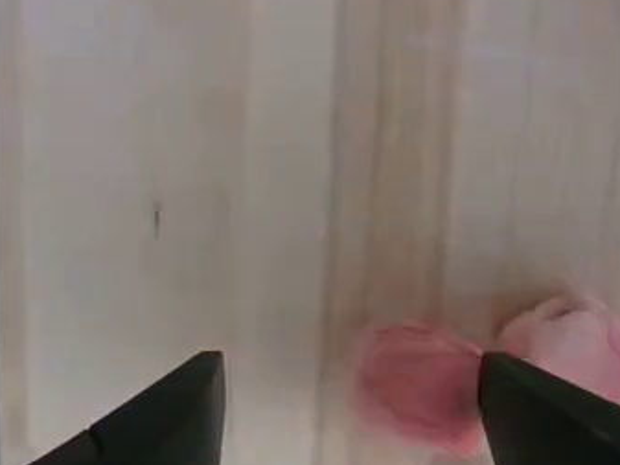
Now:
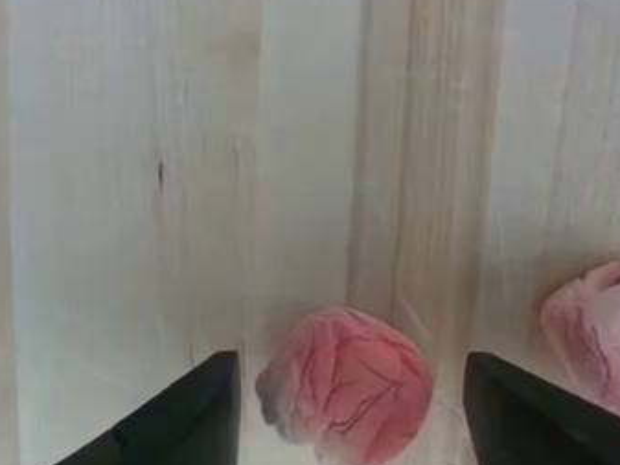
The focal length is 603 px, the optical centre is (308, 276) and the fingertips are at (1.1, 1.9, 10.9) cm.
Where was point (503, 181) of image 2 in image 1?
[461, 223]
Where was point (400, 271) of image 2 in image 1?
[370, 295]
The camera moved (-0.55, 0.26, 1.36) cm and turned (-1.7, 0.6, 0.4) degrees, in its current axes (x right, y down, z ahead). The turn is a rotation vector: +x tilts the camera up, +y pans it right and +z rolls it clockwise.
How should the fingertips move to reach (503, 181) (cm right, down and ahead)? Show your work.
In image 1: (461, 223)
Lens distortion: small
Corrected for the turn = (461, 223) rotated by (1.7, -0.6, -0.4) degrees = (454, 204)
Disparity in x = 454 - 503 = -49 px
Pixels from centre = 454 - 308 = 146 px
Depth = (focal length * move right - pixels from centre * move ahead) / disparity = (603 * (-0.55) - 146 * 1.36) / (-49) = (-331.65 - 198.56) / (-49) = -530.21 / (-49) = 10.8 cm
Right of the camera = (x - centre x) * depth / focal length = (503 - 308) * 10.8 / 603 = 3.5 cm
Down from the camera = (y - centre y) * depth / focal length = (181 - 276) * 10.8 / 603 = -1.7 cm
From the fingertips = (right, down, depth) - fingertips = (3.5, -1.7, 10.8) - (1.1, 1.9, 10.9) = (2.4, -3.6, -0.1) cm
Between the fingers? no
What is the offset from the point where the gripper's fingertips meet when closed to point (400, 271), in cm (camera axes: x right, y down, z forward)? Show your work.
In image 1: (370, 295)
Lens distortion: small
Corrected for the turn = (370, 295) rotated by (1.7, -0.6, -0.4) degrees = (364, 277)
Disparity in x = 364 - 400 = -36 px
Pixels from centre = 364 - 308 = 56 px
Depth = (focal length * move right - pixels from centre * move ahead) / disparity = (603 * (-0.55) - 56 * 1.36) / (-36) = (-331.65 - 76.16) / (-36) = -407.81 / (-36) = 11.3 cm
Right of the camera = (x - centre x) * depth / focal length = (400 - 308) * 11.3 / 603 = 1.7 cm
Down from the camera = (y - centre y) * depth / focal length = (271 - 276) * 11.3 / 603 = -0.1 cm
From the fingertips = (right, down, depth) - fingertips = (1.7, -0.1, 11.3) - (1.1, 1.9, 10.9) = (0.6, -2.0, 0.4) cm
Between the fingers? maybe
